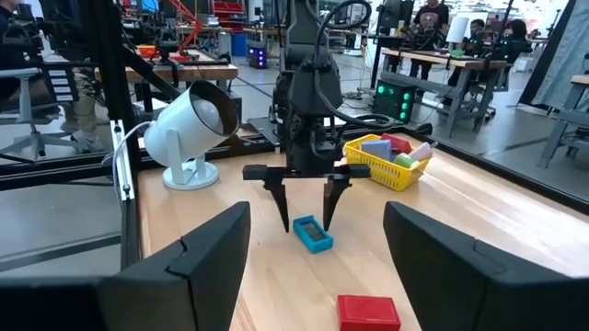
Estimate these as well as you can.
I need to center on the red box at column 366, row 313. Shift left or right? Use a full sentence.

Relative to the gripper, the red box at column 366, row 313 is on the right.

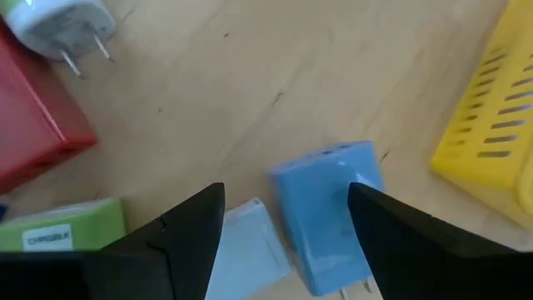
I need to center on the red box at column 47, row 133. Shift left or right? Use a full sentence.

Relative to the gripper, the red box at column 47, row 133 is on the left.

